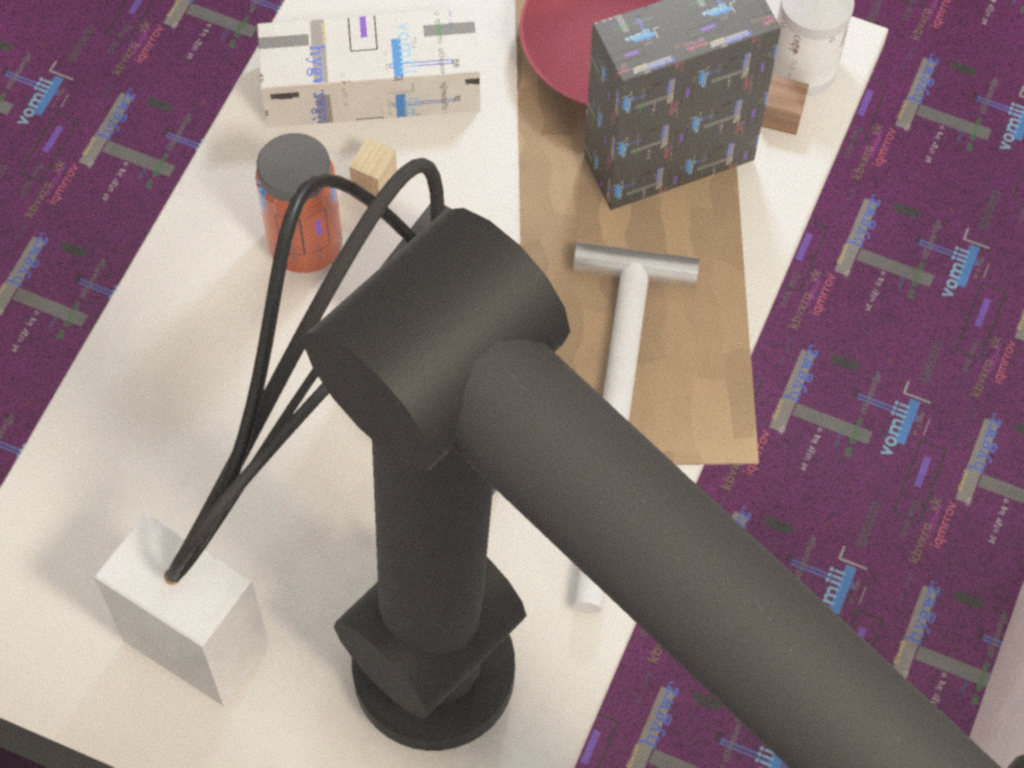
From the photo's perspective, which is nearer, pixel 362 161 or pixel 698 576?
pixel 698 576

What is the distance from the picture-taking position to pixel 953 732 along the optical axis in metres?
1.140

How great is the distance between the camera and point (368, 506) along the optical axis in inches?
72.85

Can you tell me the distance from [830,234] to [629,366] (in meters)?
1.072

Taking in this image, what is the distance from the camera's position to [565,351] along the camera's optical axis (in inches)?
75.38

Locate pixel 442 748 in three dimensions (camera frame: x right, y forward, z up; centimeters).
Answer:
(-5.6, 174.7, -29.3)

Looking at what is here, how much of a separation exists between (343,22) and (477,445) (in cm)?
90.5

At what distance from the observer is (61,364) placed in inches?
110.02

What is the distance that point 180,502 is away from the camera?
185.1cm

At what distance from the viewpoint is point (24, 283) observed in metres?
2.847

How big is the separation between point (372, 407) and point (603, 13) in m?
0.963

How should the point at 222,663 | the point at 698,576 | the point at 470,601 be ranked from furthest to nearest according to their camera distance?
the point at 222,663 → the point at 470,601 → the point at 698,576

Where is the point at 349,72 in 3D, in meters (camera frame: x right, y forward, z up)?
(-0.147, 1.968, 0.282)

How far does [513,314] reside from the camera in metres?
1.178

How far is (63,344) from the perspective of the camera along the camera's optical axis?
2.807 metres

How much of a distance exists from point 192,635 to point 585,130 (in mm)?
613

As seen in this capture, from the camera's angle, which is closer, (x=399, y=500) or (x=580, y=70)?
(x=399, y=500)

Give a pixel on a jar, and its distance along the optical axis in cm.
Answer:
(317, 214), 186.3 cm
